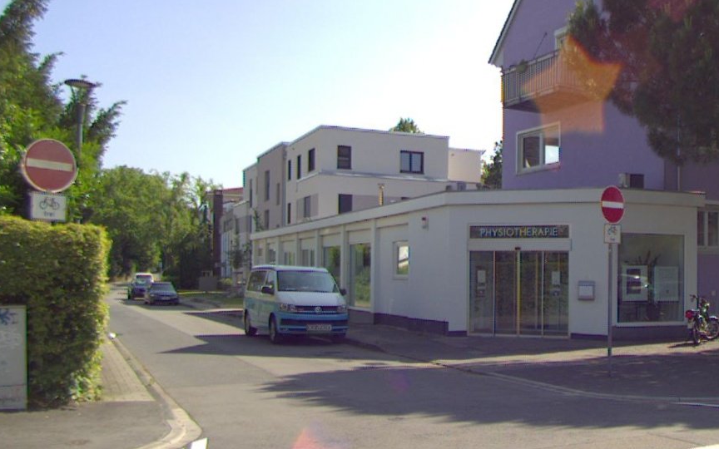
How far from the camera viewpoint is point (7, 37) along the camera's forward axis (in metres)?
13.1

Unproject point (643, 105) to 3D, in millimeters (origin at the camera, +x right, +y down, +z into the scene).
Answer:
(5813, -2348, 16209)

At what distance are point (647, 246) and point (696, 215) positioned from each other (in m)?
2.10

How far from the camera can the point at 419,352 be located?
16856 millimetres

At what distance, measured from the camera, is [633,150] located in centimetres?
2242

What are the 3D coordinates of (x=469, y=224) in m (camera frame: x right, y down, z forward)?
(2.97, 0.00, 21.50)

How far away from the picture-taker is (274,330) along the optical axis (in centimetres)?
2099

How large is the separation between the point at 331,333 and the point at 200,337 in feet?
10.9

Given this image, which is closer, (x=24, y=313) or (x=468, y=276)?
(x=24, y=313)

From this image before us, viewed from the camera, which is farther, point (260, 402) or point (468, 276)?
point (468, 276)

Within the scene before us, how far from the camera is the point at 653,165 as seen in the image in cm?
2166

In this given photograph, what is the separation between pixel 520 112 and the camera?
27755 millimetres

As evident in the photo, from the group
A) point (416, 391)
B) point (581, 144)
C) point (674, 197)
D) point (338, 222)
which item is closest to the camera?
point (416, 391)

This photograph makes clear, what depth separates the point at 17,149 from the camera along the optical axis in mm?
12541

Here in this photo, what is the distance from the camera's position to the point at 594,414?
8.67m

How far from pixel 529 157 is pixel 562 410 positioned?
69.0 feet

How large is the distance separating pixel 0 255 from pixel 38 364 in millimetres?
1229

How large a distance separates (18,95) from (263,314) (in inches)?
338

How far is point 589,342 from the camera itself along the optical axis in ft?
56.3

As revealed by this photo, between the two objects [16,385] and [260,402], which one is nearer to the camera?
[16,385]

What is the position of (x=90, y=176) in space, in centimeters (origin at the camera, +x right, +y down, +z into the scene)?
(-409, -70, 1347)

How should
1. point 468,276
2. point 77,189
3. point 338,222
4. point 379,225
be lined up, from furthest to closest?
point 338,222
point 379,225
point 468,276
point 77,189

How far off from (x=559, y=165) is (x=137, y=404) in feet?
61.3
